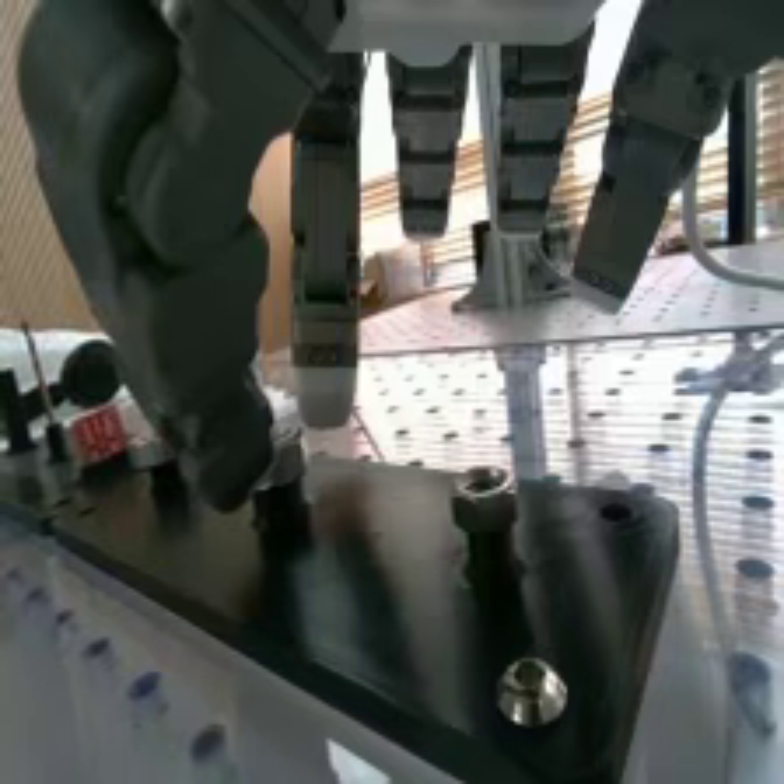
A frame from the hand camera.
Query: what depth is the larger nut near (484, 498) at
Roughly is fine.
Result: 4 in
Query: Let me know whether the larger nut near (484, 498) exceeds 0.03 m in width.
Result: No
